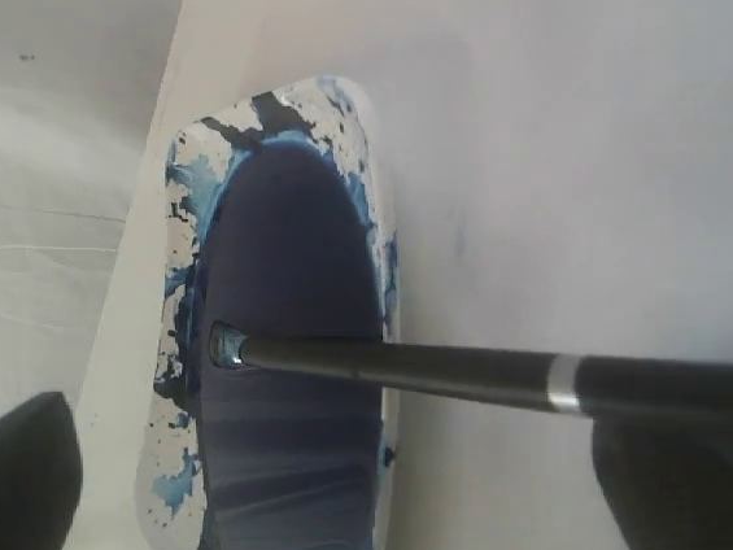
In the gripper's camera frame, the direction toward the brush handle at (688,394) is up.
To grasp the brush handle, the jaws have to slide right.
